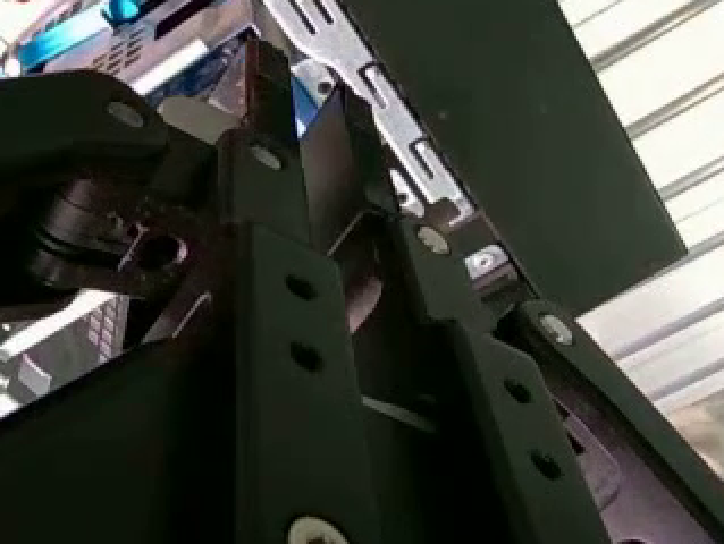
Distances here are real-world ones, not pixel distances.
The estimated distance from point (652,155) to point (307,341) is 36.6 cm.
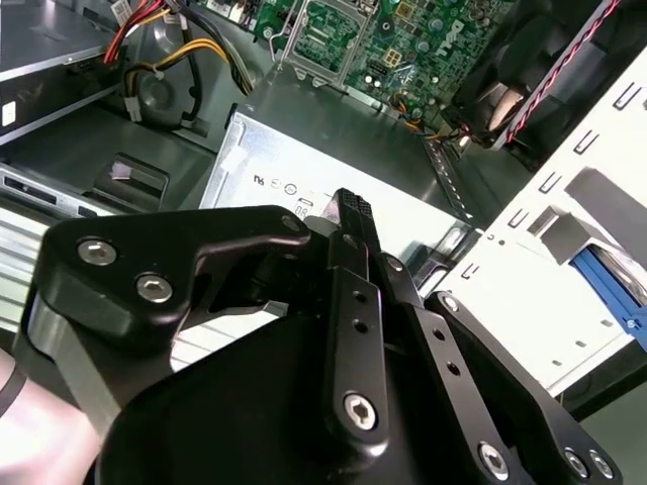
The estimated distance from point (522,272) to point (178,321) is 43.3 cm.
